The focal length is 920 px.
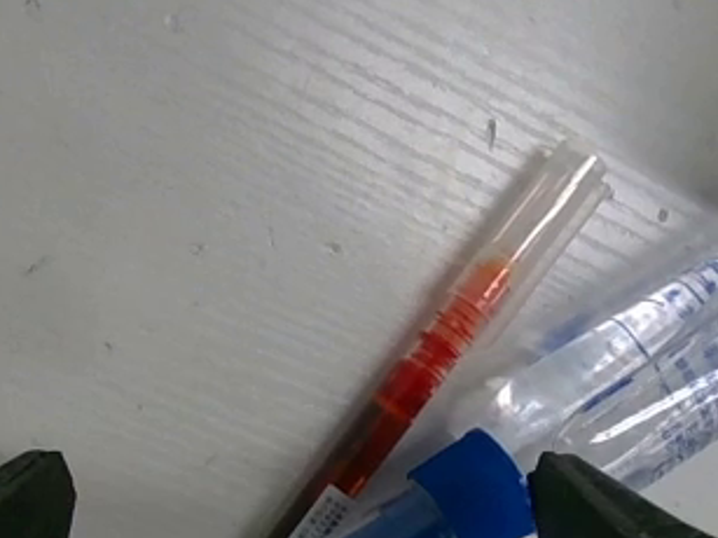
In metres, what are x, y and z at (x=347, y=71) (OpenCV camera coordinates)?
(-0.002, -0.037, 0.181)

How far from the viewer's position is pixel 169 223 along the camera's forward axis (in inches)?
6.74

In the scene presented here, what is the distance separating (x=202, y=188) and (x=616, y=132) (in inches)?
3.45

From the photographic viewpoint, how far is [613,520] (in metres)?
0.108

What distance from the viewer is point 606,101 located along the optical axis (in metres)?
0.197

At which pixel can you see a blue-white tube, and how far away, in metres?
[634,384], 0.199 metres

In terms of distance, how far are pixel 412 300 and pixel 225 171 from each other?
0.146 ft

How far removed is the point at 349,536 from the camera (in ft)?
0.563

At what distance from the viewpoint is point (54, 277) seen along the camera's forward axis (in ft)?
0.543

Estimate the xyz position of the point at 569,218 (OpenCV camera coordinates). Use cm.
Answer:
(4.3, -1.0, 18.9)

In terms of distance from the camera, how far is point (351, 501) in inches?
6.93

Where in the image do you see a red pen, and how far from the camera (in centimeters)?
(391, 410), 17.8 centimeters

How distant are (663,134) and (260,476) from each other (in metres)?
0.111

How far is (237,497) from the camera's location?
0.174m

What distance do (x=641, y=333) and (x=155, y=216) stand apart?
0.347 ft

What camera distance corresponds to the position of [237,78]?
17.5 centimetres

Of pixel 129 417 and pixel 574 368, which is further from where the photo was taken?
pixel 574 368
